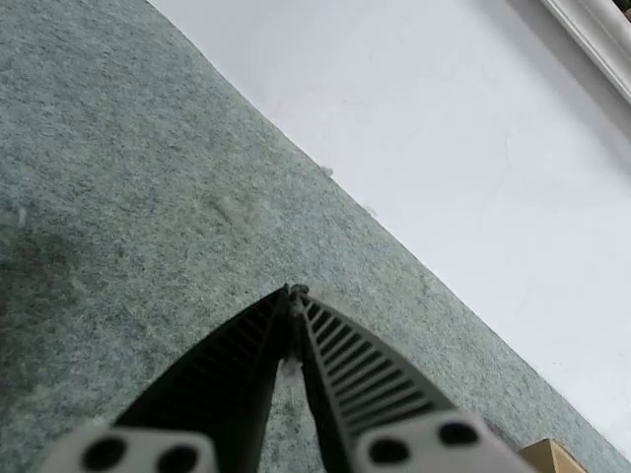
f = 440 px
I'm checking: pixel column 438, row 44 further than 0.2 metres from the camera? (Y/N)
Y
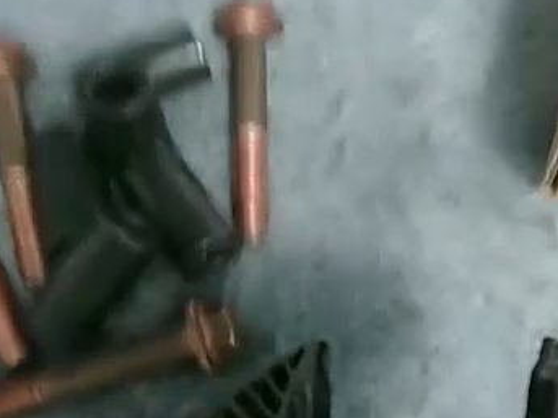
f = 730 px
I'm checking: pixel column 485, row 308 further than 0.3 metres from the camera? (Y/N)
N
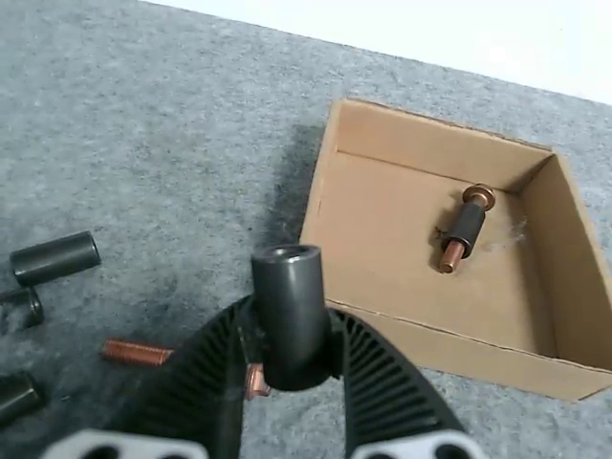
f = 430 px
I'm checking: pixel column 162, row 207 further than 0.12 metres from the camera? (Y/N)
Y
